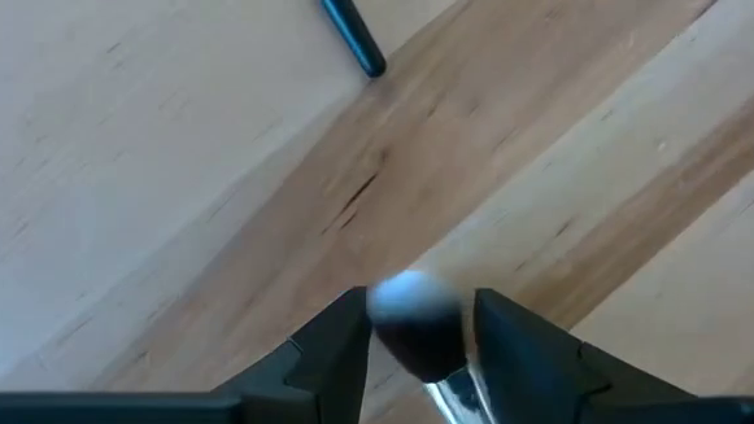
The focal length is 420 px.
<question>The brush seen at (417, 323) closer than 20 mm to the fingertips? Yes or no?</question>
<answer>yes</answer>
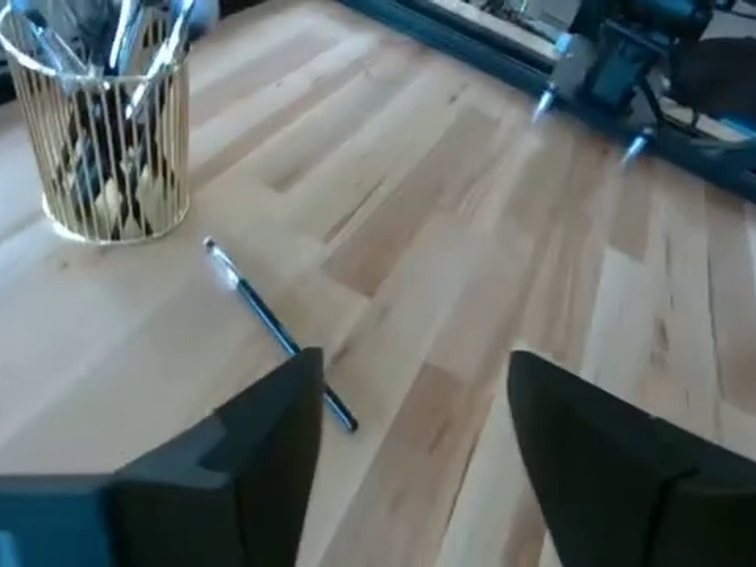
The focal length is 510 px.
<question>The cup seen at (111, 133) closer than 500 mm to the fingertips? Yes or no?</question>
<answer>yes</answer>
